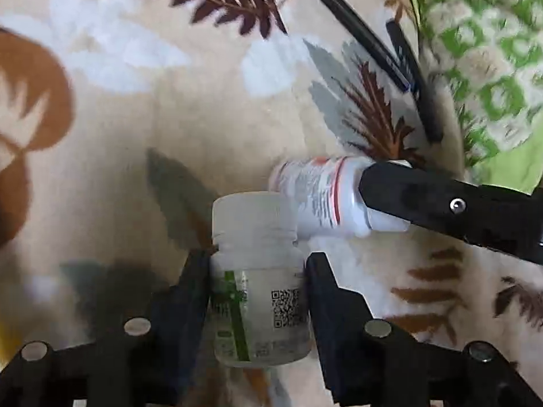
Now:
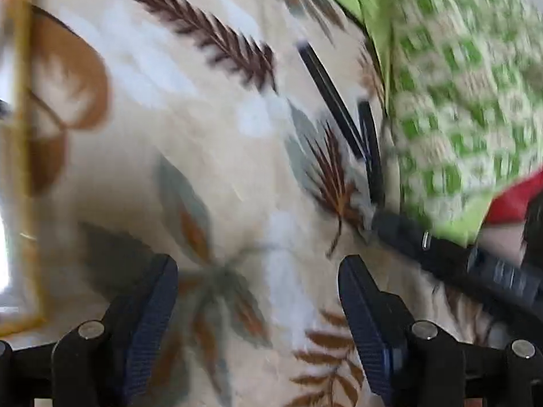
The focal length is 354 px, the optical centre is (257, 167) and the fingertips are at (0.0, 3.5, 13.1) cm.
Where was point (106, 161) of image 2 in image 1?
[80, 178]
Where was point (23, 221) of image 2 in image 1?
out of view
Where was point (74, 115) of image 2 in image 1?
[32, 133]
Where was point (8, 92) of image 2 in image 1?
out of view
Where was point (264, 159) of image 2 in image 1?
[287, 118]
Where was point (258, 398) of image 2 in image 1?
out of view
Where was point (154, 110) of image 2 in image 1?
[132, 95]
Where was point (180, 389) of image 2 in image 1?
out of view
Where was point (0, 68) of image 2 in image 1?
out of view
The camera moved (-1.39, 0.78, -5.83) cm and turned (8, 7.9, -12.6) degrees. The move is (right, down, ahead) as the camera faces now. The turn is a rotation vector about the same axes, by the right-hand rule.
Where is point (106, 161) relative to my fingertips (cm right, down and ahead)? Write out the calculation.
In image 1: (80, 178)
Lens distortion: large, but it has little effect on this depth
Corrected for the turn = (80, 178) rotated by (-8, -7.9, 12.6) degrees = (9, 182)
Parallax in x = 9 − 106 = -97 px
Pixels from centre = 9 − 257 = -248 px
Depth = (focal length × move right − pixels from centre × move ahead) / parallax = (354 × (-1.39) − (-248) × (-5.83)) / (-97) = (-492.06 − 1445.84) / (-97) = -1937.9 / (-97) = 20.0 cm
Right of the camera ≈ -9.2 cm
Down from the camera ≈ -0.3 cm
From the fingertips = (right, down, depth) − fingertips = (-9.2, -0.3, 20.0) − (0.0, 3.5, 13.1) = (-9.2, -3.8, 6.9) cm
Between the fingers? no
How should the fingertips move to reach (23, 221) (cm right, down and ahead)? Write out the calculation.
In image 1: out of view, so can't triangulate
Depth by eye ≈ 12.1 cm
Right of the camera ≈ -9.6 cm
Down from the camera ≈ 2.2 cm
From the fingertips = (right, down, depth) − fingertips = (-9.6, 2.2, 12.1) − (0.0, 3.5, 13.1) = (-9.6, -1.3, -1.0) cm
Between the fingers? no
